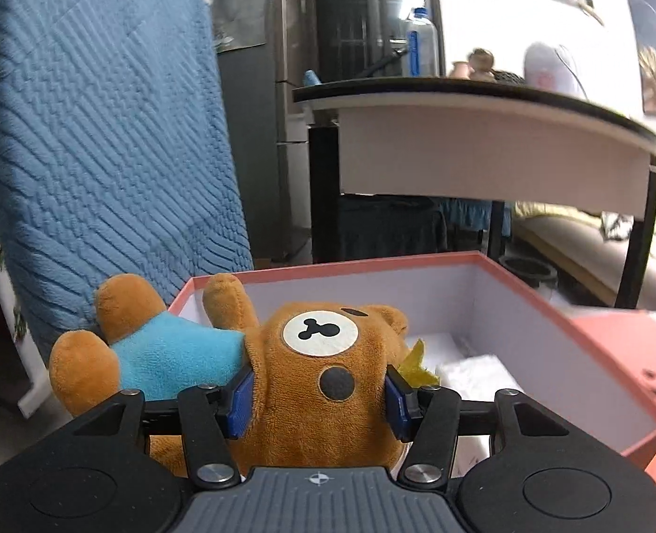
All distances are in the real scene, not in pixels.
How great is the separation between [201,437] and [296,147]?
1867mm

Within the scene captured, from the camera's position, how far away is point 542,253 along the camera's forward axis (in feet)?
5.52

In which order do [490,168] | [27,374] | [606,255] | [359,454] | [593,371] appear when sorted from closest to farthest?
1. [359,454]
2. [593,371]
3. [490,168]
4. [27,374]
5. [606,255]

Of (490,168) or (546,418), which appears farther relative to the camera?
(490,168)

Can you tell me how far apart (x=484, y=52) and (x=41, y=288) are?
0.71 meters

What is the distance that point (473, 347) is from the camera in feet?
1.28

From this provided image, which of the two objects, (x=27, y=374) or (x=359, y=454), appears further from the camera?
(x=27, y=374)

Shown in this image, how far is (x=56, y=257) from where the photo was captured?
0.512 feet

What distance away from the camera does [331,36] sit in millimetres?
2044

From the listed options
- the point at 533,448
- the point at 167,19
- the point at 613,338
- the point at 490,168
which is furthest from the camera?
the point at 490,168

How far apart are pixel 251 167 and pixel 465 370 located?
1.68 meters

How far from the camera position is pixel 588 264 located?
3.996ft

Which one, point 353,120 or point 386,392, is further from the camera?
point 353,120

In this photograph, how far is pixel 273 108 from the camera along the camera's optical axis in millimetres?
1631

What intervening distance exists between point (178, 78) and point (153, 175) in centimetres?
13.4

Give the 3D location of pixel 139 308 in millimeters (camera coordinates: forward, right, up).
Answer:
(175, -104, -22)

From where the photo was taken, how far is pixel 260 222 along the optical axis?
1827 mm

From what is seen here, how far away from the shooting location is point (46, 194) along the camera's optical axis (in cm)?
14.9

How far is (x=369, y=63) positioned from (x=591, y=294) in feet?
6.29

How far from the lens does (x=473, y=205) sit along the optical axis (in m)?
1.77

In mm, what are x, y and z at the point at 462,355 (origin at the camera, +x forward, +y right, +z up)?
(377, 155, -100)

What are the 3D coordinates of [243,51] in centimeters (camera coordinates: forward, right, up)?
(153.8, -42.3, 111.4)

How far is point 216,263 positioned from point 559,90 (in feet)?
2.17
